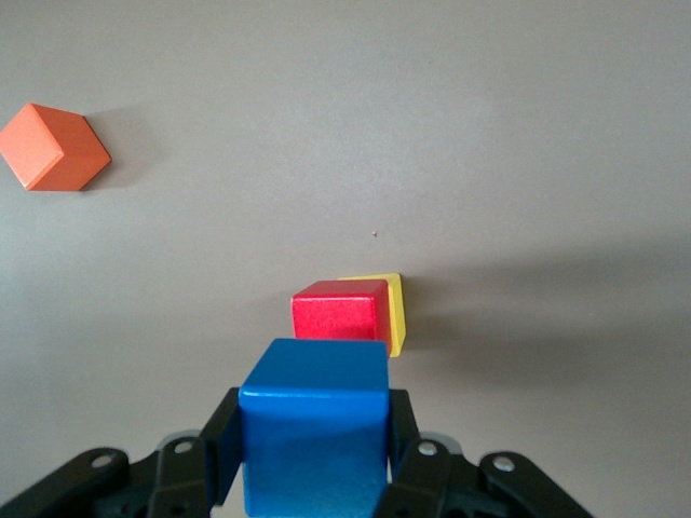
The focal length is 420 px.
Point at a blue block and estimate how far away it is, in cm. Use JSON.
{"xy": [314, 424], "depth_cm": 13.6}
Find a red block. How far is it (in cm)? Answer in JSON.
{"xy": [338, 311], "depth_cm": 22.2}
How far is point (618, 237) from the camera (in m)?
0.283
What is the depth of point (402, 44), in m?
0.298
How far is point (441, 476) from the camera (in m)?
0.103
